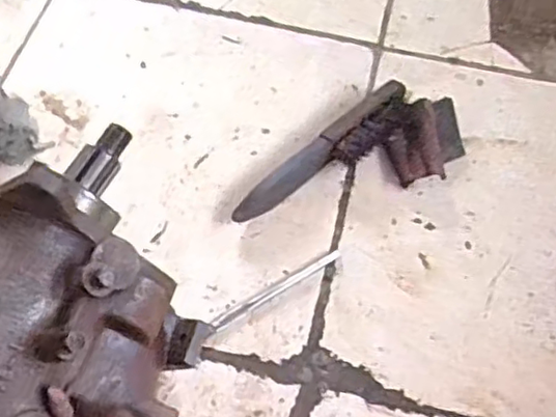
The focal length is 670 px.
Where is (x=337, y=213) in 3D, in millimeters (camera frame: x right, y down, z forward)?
(60, 5, 675)

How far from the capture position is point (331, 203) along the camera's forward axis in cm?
68.0

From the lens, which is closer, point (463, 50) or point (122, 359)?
point (122, 359)

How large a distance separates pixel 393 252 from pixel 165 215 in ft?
0.750

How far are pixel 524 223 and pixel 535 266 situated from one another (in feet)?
0.150

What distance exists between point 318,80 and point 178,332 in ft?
1.157

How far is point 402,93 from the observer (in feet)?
2.364

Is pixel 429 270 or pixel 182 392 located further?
pixel 429 270

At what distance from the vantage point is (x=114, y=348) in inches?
18.38

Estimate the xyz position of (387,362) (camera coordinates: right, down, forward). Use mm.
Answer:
(98, 138, 604)

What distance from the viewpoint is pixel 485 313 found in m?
0.626

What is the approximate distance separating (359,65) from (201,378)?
396 millimetres

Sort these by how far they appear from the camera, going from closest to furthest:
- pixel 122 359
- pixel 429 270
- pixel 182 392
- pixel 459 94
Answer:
pixel 122 359, pixel 182 392, pixel 429 270, pixel 459 94

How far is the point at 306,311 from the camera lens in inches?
24.61

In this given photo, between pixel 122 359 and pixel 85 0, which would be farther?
pixel 85 0

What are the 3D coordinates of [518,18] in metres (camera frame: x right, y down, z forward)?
(0.285, -0.226, 0.804)

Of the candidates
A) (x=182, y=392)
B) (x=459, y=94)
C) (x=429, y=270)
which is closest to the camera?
(x=182, y=392)

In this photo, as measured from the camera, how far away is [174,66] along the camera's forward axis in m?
0.766

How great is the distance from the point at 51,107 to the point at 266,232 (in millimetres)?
280

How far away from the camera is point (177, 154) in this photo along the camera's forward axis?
0.709m

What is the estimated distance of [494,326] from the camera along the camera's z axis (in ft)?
2.034

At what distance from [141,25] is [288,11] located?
177mm

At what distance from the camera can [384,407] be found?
58.7 centimetres
